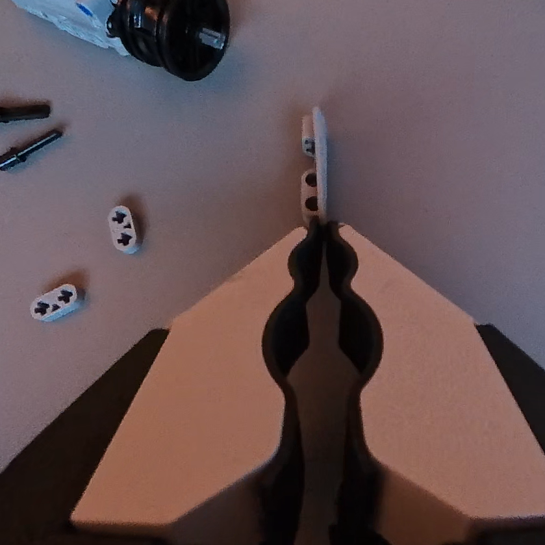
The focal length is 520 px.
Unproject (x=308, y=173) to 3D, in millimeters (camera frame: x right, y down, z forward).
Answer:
(12, -30, 158)

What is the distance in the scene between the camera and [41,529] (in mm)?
67

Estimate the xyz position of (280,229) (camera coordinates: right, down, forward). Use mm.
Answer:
(3, -13, 160)

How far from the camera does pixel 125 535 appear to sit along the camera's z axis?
2.59 inches

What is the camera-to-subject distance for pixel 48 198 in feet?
0.608

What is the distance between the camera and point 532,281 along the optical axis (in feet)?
0.445

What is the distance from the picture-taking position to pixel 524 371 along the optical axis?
0.082 metres

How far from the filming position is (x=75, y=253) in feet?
0.578

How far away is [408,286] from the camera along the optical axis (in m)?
0.104

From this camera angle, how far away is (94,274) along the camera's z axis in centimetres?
17.2

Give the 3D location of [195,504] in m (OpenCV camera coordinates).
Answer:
(-0.009, 0.029, 0.067)

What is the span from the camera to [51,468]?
75 millimetres
